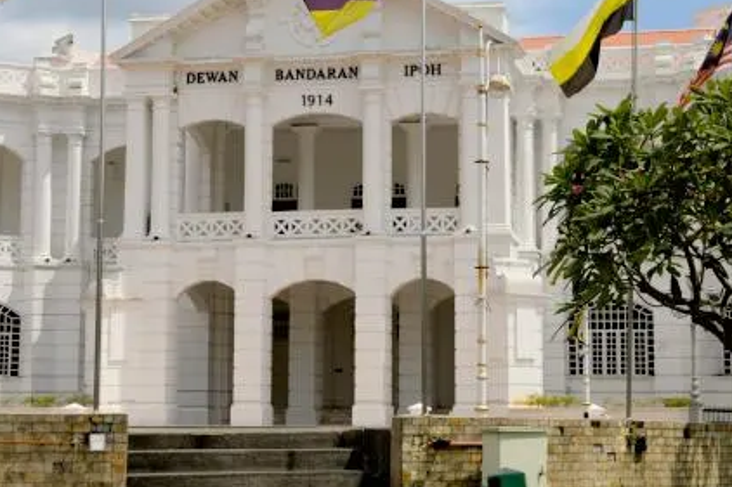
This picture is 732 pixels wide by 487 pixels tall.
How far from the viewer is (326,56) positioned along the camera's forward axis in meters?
32.2

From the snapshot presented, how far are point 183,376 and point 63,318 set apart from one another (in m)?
9.11

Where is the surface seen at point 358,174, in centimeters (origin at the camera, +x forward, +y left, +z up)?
(3821, 20, 178)

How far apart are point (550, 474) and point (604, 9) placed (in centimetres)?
942

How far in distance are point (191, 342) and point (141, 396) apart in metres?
2.89

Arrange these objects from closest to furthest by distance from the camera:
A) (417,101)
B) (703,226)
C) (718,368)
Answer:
(703,226) → (417,101) → (718,368)

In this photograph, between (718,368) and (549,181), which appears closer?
(549,181)

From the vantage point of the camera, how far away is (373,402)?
31.5 meters

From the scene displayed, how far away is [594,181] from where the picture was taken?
16.0 metres

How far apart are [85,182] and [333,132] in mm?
9766

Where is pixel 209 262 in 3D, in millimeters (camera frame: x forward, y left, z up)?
(32870, 3447, -415)

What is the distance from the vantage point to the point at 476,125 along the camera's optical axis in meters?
31.6

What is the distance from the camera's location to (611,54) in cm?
4128

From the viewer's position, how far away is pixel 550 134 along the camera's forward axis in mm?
40068

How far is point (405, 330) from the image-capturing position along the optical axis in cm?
3454

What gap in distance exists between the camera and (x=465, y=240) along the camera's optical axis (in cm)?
3168

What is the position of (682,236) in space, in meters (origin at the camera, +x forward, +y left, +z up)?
(16.26, -3.45, 0.08)

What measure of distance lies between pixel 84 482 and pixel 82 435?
561 millimetres

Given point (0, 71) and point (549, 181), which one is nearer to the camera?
point (549, 181)

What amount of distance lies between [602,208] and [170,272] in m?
18.5

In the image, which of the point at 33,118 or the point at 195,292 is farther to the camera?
the point at 33,118

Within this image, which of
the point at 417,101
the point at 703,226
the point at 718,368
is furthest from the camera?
the point at 718,368

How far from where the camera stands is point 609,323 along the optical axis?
40.2m
